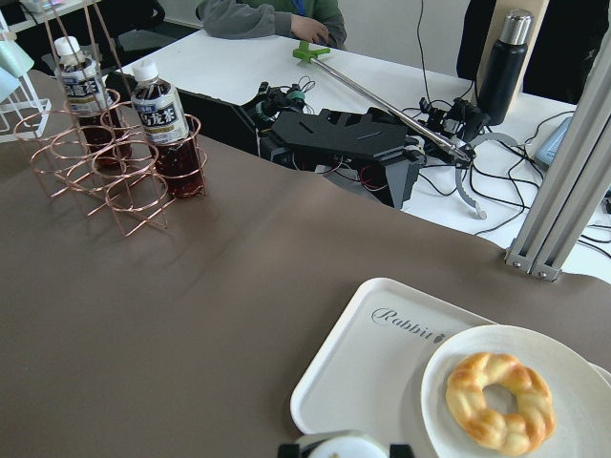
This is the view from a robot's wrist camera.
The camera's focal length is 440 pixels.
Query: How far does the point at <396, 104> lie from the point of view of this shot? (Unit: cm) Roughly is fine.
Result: Looks like 113cm.
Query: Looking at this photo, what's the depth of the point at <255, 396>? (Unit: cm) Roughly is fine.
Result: Approximately 48cm.
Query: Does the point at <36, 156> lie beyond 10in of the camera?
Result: yes
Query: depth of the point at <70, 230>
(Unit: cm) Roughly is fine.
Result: It's 67cm away.
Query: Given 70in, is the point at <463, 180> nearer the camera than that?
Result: yes
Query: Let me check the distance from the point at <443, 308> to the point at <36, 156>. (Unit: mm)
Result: It comes to 753mm.
